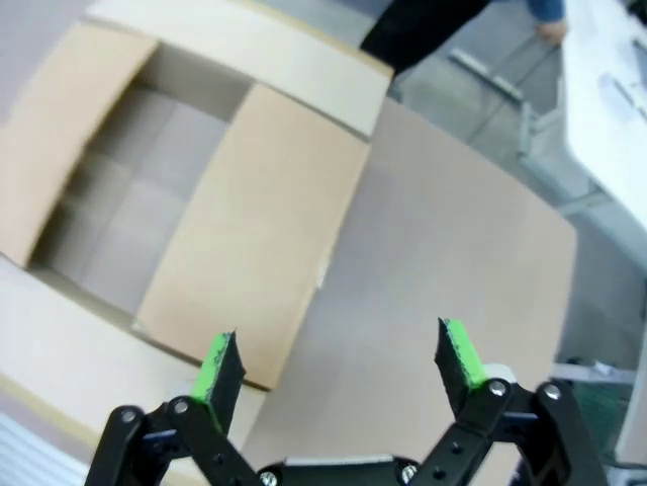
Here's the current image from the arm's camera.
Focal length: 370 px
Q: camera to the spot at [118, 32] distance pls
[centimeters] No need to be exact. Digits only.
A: 29
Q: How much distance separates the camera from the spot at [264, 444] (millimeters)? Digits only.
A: 375
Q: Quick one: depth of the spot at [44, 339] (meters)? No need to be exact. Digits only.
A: 0.24
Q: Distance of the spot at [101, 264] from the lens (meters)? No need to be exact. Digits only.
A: 0.35
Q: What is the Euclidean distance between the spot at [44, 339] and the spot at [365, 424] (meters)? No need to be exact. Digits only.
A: 0.36
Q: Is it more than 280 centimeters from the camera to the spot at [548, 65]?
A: No.
